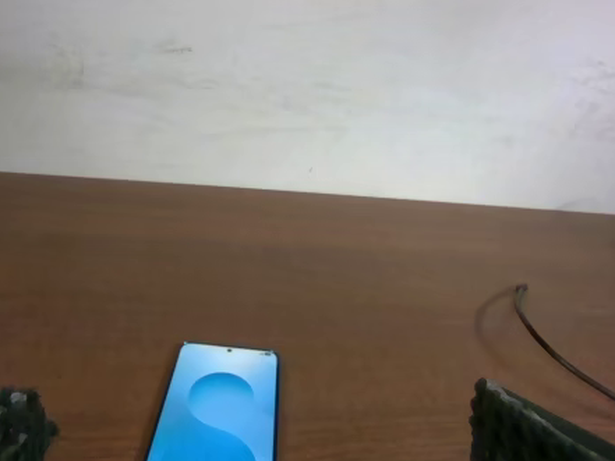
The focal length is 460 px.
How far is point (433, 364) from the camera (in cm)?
36.2
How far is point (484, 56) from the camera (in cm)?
55.9
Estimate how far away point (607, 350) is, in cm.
40.1
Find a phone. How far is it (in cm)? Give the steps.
Position in the image: (214, 444)
Opposite edges: (158, 421), (277, 426)
Size in pixels = √((277 - 158)² + (426 - 421)²) = 119 px
True size ≈ 7.6 cm
Depth = focal length · true size / size in pixels = 460 · 7.6 / 119 = 29.4 cm
